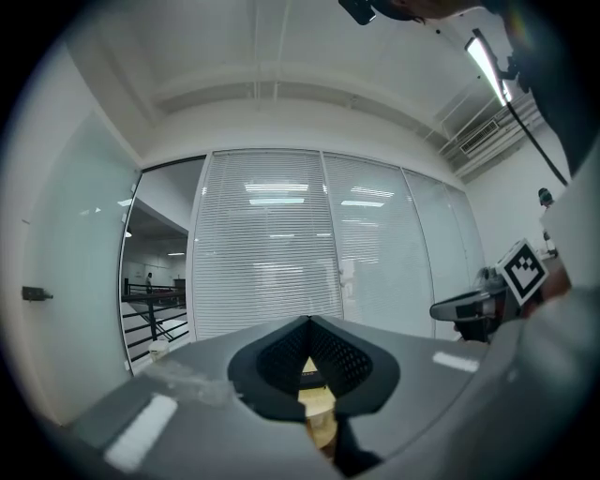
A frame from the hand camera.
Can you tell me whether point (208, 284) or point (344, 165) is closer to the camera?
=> Point (208, 284) is in front.
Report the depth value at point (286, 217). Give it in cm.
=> The depth is 108.4 centimeters.
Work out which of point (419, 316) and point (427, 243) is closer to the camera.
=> Point (419, 316) sits closer.
